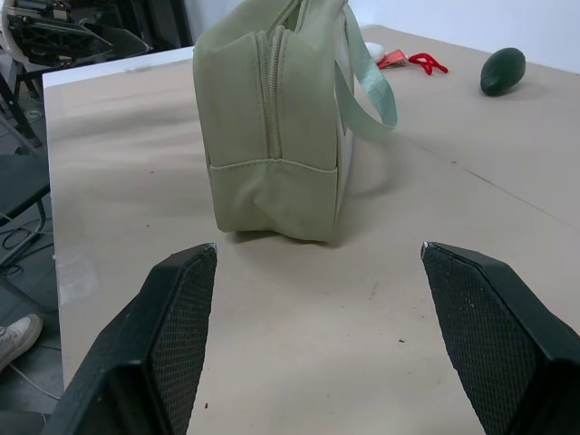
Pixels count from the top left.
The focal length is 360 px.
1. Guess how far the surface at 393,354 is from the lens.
about 20.8 cm
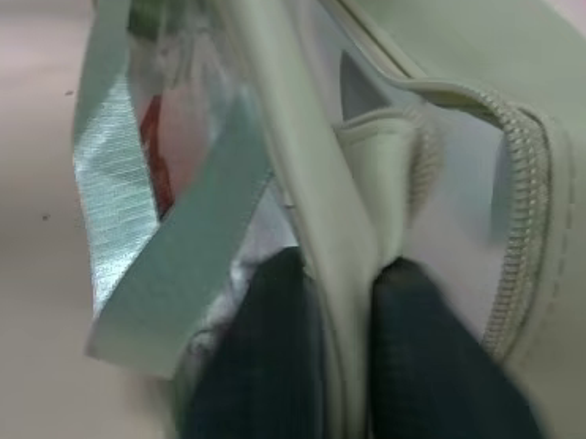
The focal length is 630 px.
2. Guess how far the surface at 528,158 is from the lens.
about 9.1 cm
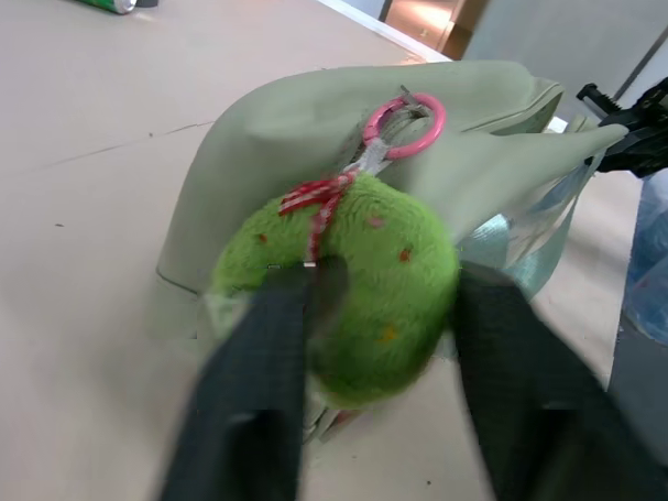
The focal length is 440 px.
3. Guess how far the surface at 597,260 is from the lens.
about 42.2 cm
